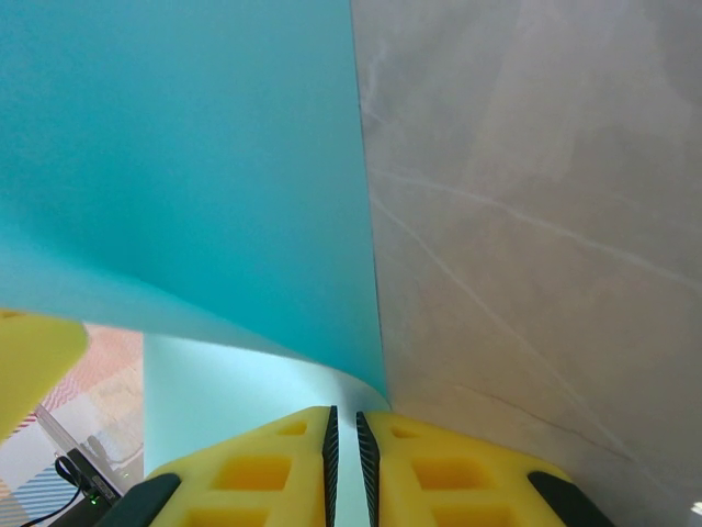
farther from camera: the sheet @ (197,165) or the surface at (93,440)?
The surface at (93,440).

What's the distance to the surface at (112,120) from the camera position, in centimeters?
8.1 centimeters.

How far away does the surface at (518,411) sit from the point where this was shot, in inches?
2.5 inches.

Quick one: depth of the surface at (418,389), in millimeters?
76 millimeters.

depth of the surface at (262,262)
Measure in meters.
0.082 meters.

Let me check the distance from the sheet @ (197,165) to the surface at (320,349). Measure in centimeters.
4.2 centimeters.

